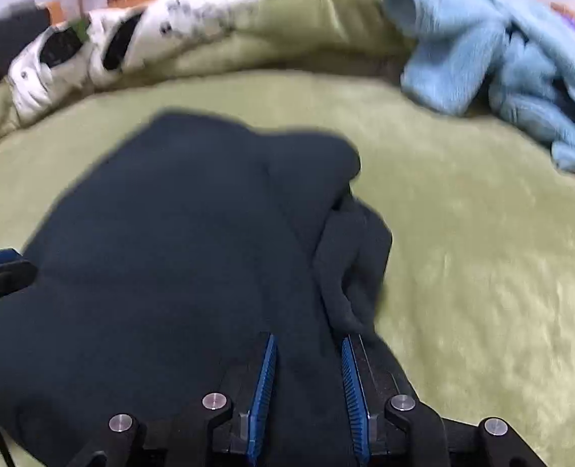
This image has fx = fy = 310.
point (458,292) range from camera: 189 millimeters
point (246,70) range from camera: 587 millimeters
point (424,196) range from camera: 268 millimeters
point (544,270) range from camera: 196 millimeters
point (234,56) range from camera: 553 millimeters
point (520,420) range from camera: 119 millimeters
